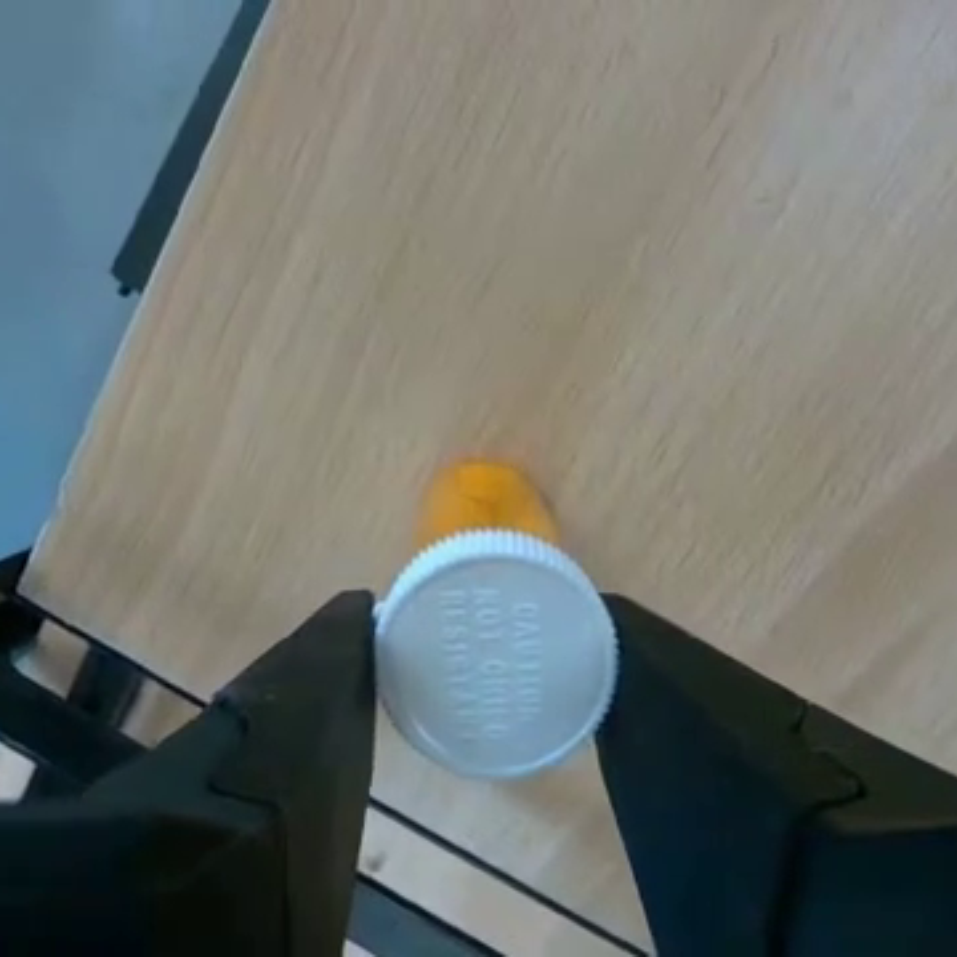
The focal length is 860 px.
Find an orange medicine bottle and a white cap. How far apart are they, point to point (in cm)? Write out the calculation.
Orange medicine bottle: at (485, 498), depth ≈ 13.6 cm
White cap: at (493, 655), depth ≈ 8.7 cm
Offset in the image plane ≈ 1.5 cm
Depth offset = 13.6 − 8.7 = 4.9 cm
Straight-line distance = √(offset in the image plane² + depth offset²) = √(1.5² + 4.9²) = 5.1 cm
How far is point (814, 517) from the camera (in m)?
0.137
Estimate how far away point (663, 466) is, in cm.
13.9
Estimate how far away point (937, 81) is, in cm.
12.4
